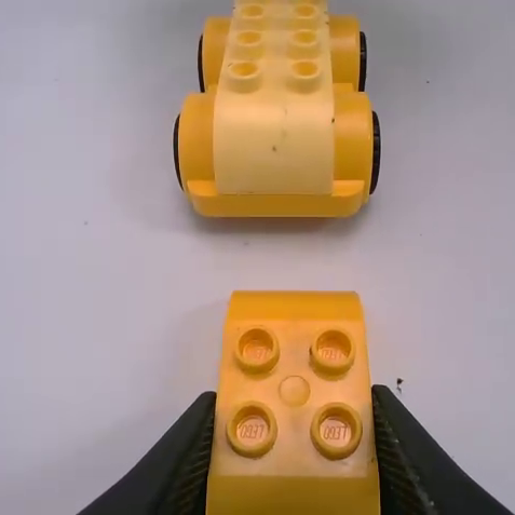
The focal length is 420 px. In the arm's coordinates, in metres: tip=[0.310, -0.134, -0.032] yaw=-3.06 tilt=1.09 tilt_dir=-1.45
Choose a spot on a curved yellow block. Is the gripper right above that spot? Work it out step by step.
Curved yellow block: pixel (294, 391)
Going straight down, the gripper lands at: (294, 412)
Gap right in the image ≈ 0.001 m
Gap up in the image ≈ 0.000 m
Image right, in the arm's axes = (cos(yaw), sin(yaw)) = (cos(-3.06), sin(-3.06)) = (-0.997, -0.082)
Image up, in the arm's axes = (-sin(yaw), cos(yaw)) = (0.082, -0.997)
Move = gap right × image right + gap up × image up = 0.001 × (-0.997, -0.082) + 0.000 × (0.082, -0.997) = (-0.001, 0.000) m
New position = tip + move = (0.310, -0.134) + (-0.001, 0.000) = (0.309, -0.134) m
Length of the move = √((-0.001)² + 0.000²) = 0.001 m
Lined up (within 0.02 m)? 0.001 < 0.02, so yes
